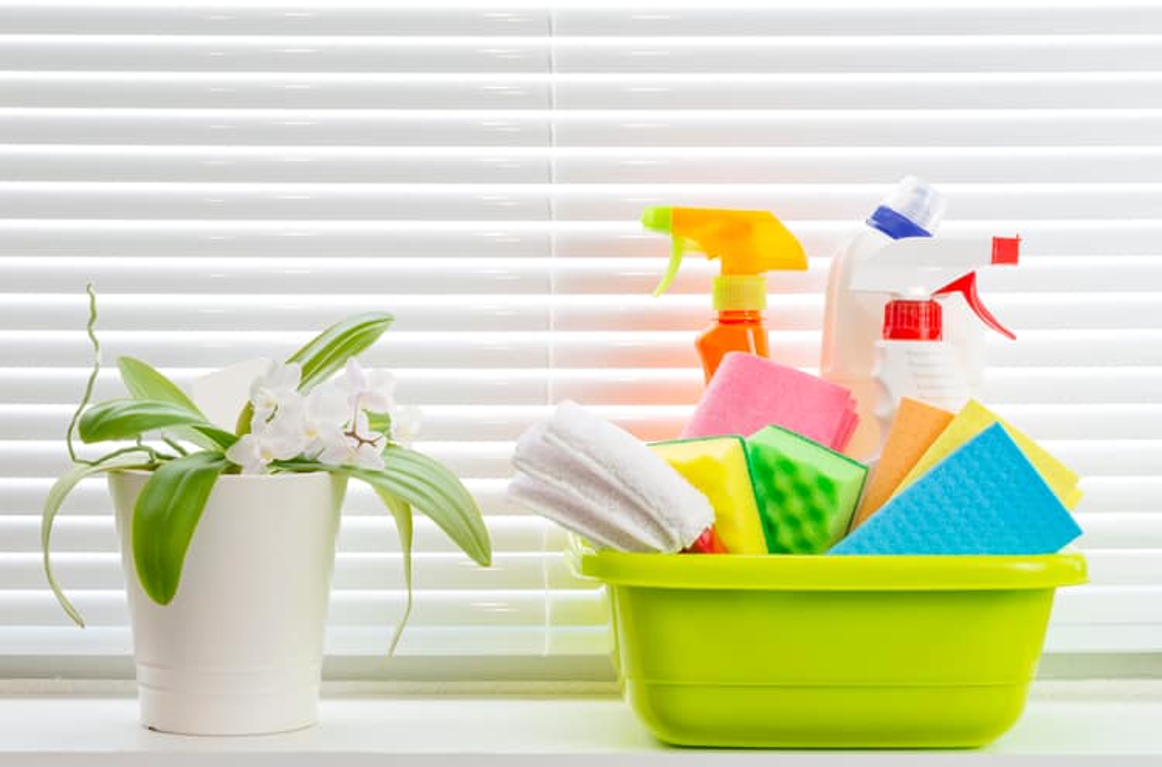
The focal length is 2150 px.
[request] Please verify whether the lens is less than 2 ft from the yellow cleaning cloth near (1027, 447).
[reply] No
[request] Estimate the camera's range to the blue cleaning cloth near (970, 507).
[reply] Approximately 4.0 ft
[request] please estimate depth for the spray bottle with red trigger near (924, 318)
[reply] Approximately 4.3 ft
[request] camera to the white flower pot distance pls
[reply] Approximately 4.2 ft
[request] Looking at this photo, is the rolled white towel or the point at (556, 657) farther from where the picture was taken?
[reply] The point at (556, 657)
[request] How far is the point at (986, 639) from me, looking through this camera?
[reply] Approximately 4.0 ft
